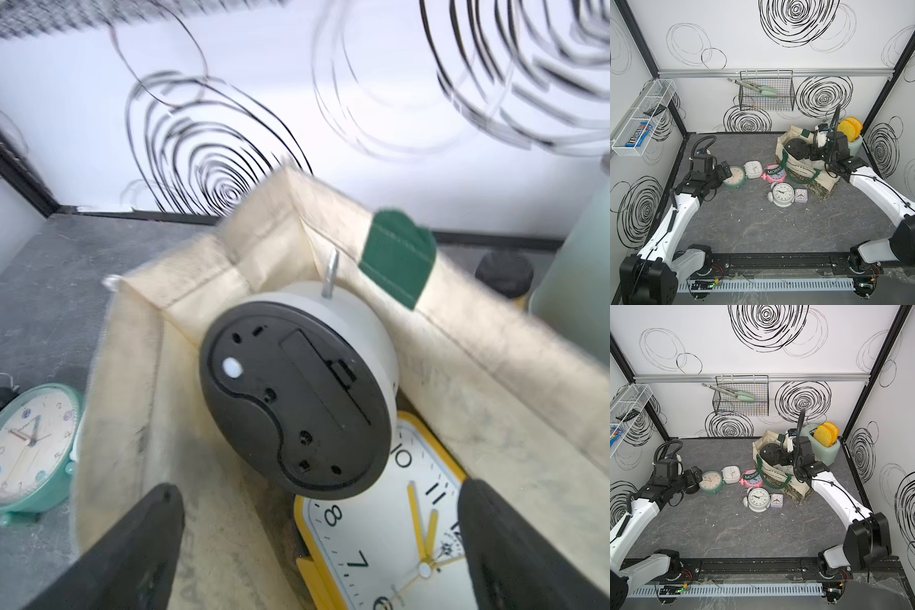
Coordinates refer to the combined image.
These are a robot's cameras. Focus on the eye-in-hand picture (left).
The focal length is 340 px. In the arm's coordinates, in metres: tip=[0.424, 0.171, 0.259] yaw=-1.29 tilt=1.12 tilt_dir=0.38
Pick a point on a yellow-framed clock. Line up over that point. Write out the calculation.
Yellow-framed clock: pixel (395, 534)
Spot straight below the gripper: (368, 539)
Offset right in the image ~ 0.016 m
Offset up in the image ~ 0.003 m
Image right, in the arm's axes = (cos(yaw), sin(yaw)) = (cos(-1.29), sin(-1.29)) = (0.277, -0.961)
Image up, in the arm's axes = (-sin(yaw), cos(yaw)) = (0.961, 0.277)
Move = offset right * image right + offset up * image up = 0.016 * (0.277, -0.961) + 0.003 * (0.961, 0.277) = (0.007, -0.015) m
New position = tip + move = (0.424, 0.171) + (0.007, -0.015) = (0.431, 0.156) m
Distance to move = sqrt(0.007**2 + (-0.015)**2) = 0.017 m
Lined up already (within 0.02 m)? 0.017 < 0.02, so yes
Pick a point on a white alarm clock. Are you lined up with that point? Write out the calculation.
White alarm clock: pixel (296, 390)
Spot straight below the gripper: (368, 539)
Offset right in the image ~ -0.026 m
Offset up in the image ~ 0.057 m
Image right, in the arm's axes = (cos(yaw), sin(yaw)) = (cos(-1.29), sin(-1.29)) = (0.277, -0.961)
Image up, in the arm's axes = (-sin(yaw), cos(yaw)) = (0.961, 0.277)
Move = offset right * image right + offset up * image up = -0.026 * (0.277, -0.961) + 0.057 * (0.961, 0.277) = (0.048, 0.041) m
New position = tip + move = (0.424, 0.171) + (0.048, 0.041) = (0.472, 0.212) m
Distance to move = sqrt(0.048**2 + 0.041**2) = 0.063 m
Lined up (within 0.02 m)? 0.063 >= 0.02, so no
